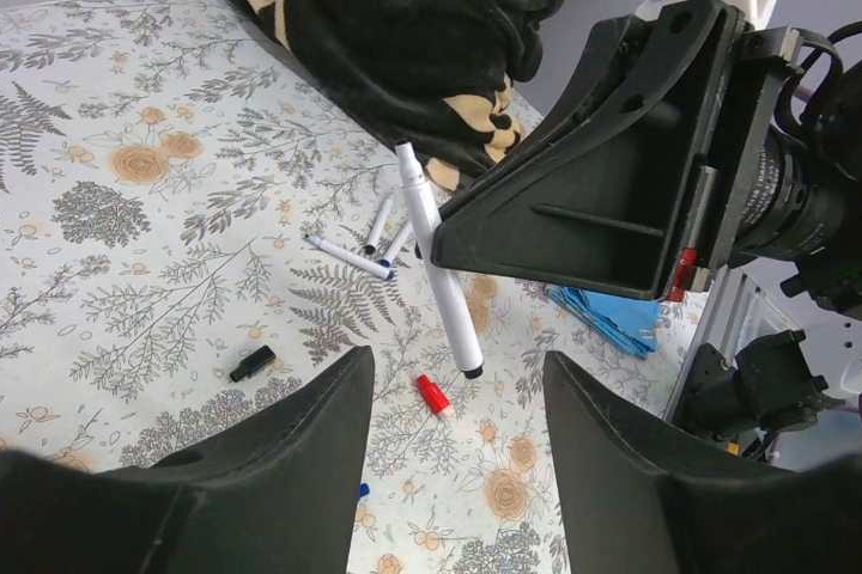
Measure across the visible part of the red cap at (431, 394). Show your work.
Actual size ≈ 3.5 cm
Edge pixels: (418, 377), (443, 410)
Size in the image = √((443 − 418)² + (410 − 377)²) = 41 px
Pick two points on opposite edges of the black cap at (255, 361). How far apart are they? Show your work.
Actual size ≈ 3.4 cm
Edge pixels: (231, 380), (271, 350)
Size in the image = √((271 − 231)² + (380 − 350)²) = 50 px
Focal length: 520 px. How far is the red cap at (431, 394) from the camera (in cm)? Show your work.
Distance from the camera = focal length × actual size ÷ size in the image = 520 × 3.5 ÷ 41 = 44.4 cm
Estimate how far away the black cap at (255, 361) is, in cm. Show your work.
Distance from the camera = focal length × actual size ÷ size in the image = 520 × 3.4 ÷ 50 = 35.4 cm
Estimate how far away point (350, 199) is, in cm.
50.9
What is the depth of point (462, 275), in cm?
53.0
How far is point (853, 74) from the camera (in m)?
0.202
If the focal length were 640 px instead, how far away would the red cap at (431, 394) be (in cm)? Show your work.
Distance from the camera = focal length × actual size ÷ size in the image = 640 × 3.5 ÷ 41 = 54.6 cm
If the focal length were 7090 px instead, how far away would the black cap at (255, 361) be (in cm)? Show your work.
Distance from the camera = focal length × actual size ÷ size in the image = 7090 × 3.4 ÷ 50 = 482.1 cm
